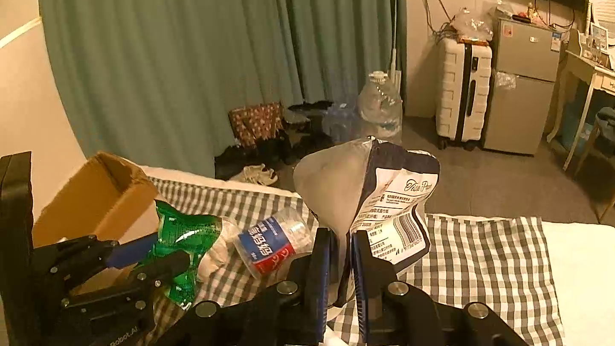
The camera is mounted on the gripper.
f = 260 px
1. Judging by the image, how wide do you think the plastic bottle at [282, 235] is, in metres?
0.05 m
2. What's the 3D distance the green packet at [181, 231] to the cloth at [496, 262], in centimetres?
33 cm
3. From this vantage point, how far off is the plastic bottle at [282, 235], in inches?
11 in
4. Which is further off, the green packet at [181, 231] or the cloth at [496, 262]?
the cloth
